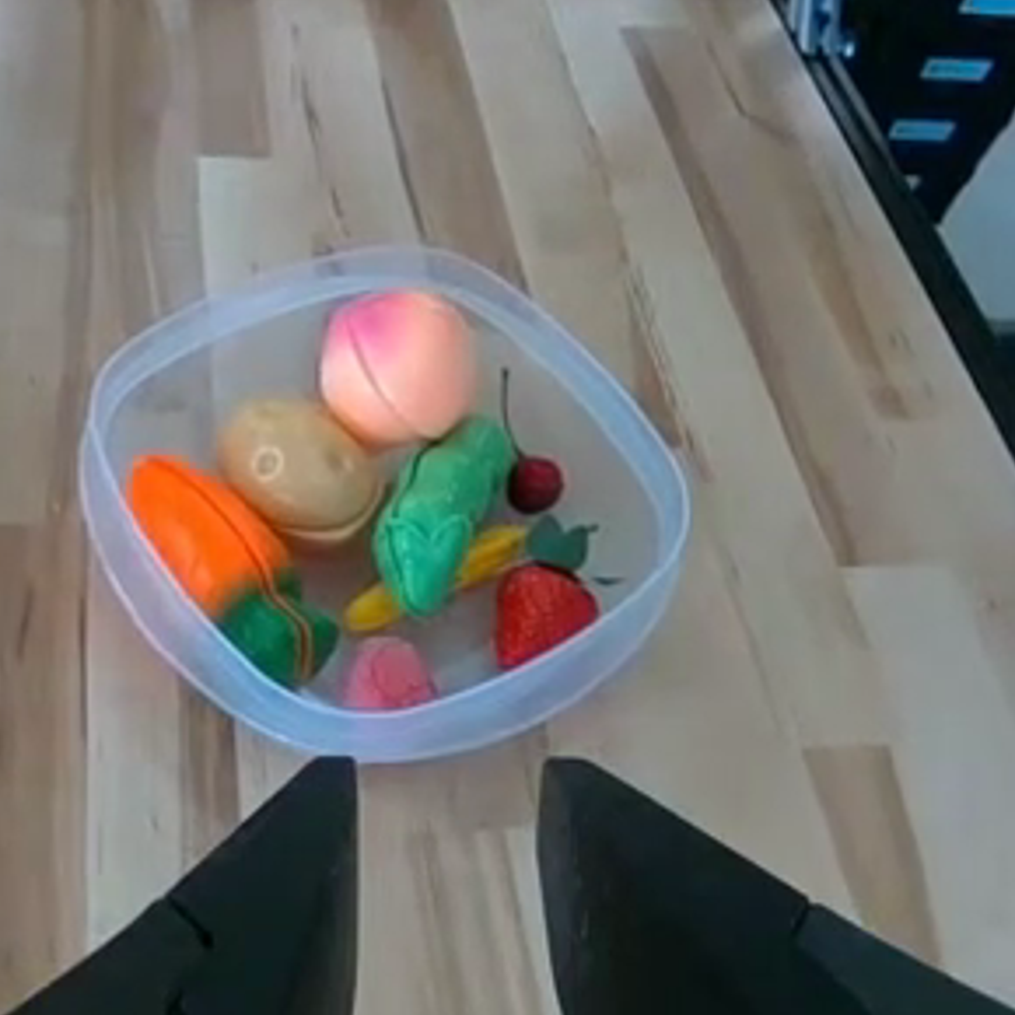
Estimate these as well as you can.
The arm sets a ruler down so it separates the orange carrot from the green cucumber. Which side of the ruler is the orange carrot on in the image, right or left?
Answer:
left
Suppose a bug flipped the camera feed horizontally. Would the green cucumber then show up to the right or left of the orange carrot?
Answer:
left
